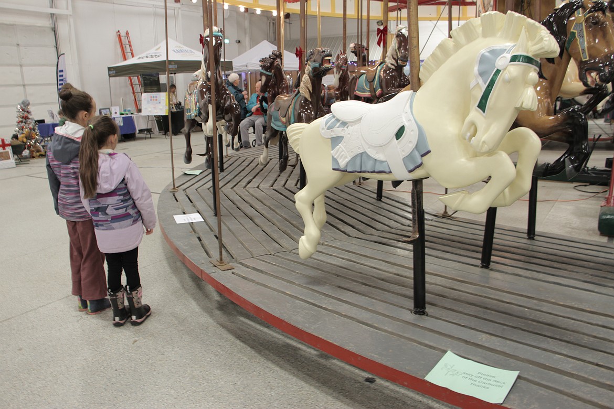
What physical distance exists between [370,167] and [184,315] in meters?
1.65

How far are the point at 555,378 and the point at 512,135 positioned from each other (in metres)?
1.17

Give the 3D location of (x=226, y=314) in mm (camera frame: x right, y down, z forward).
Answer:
(-553, 759, 3102)

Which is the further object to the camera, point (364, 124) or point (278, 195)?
point (278, 195)

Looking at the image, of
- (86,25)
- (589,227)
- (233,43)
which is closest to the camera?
(589,227)

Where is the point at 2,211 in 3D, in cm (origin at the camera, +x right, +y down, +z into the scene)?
(-381, 8, 561)

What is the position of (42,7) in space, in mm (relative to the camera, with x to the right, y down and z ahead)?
(-6500, -4851, 11023)

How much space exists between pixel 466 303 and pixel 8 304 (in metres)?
3.12

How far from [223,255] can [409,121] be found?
1677 mm

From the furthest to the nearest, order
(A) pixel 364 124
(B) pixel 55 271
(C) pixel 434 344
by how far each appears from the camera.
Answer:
(B) pixel 55 271 > (A) pixel 364 124 > (C) pixel 434 344

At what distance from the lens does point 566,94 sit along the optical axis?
3.56m

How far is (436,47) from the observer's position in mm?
2289

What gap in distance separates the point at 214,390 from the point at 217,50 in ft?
11.8

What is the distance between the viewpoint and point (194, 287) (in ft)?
11.5

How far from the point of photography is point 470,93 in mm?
2094

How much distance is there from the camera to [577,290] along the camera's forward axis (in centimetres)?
257

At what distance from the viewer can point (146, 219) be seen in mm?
2738

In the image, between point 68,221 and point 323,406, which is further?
point 68,221

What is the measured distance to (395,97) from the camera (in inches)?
92.7

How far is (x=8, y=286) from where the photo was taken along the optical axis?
139 inches

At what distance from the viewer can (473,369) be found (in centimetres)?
181

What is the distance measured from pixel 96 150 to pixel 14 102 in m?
10.4
